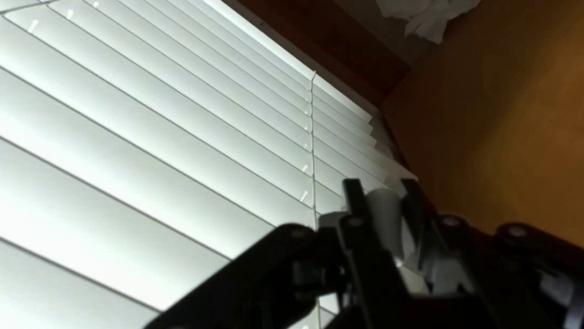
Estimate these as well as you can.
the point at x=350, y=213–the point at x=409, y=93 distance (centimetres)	95.5
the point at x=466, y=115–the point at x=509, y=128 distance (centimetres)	12.1
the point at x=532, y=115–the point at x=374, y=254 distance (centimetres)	64.8
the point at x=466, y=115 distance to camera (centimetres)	77.1
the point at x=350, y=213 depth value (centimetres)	13.4
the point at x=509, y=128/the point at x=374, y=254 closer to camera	point at x=374, y=254
